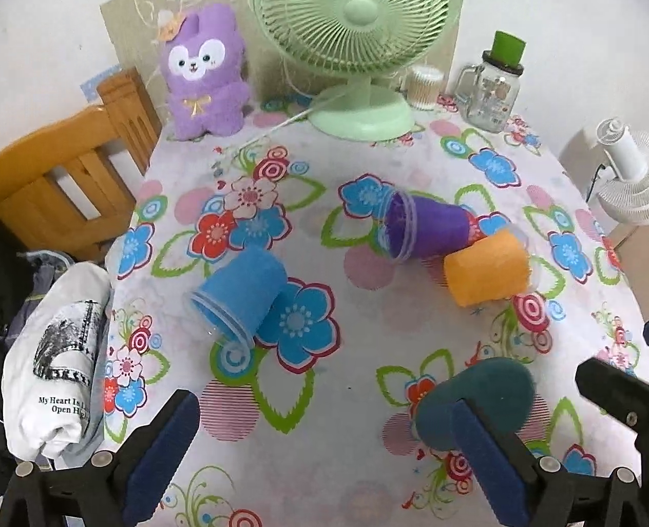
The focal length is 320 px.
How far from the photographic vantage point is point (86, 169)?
19.92 inches

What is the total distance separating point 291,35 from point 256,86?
0.248 meters

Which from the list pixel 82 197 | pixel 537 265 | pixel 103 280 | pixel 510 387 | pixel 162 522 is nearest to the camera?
pixel 510 387

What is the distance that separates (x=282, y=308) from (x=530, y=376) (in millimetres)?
229

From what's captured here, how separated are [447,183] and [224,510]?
0.458m

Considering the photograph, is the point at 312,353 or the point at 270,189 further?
the point at 270,189

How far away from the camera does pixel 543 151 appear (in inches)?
18.28

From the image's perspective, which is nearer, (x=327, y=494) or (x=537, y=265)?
(x=327, y=494)

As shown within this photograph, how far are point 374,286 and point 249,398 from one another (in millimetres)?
164

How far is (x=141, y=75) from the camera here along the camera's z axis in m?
0.422

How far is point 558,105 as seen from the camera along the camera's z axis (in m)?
0.559

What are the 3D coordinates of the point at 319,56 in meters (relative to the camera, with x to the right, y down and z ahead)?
(-0.006, -0.242, 0.309)

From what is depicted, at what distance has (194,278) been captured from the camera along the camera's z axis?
12.96 inches

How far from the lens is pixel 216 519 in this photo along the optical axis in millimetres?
197

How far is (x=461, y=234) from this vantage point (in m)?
0.297

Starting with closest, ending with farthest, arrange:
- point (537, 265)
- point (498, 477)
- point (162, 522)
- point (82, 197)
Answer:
point (498, 477)
point (162, 522)
point (537, 265)
point (82, 197)

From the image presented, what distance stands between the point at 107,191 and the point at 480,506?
2.720 feet

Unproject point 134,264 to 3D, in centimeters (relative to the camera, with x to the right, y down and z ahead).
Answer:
(-23.6, -0.5, 34.2)

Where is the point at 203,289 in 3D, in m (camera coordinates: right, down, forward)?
(-0.099, 0.020, 0.244)

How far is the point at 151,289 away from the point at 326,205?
22.9cm

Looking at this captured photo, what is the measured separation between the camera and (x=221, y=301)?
23.7 cm

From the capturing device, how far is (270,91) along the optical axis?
52.2cm

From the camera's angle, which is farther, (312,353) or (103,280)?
(103,280)
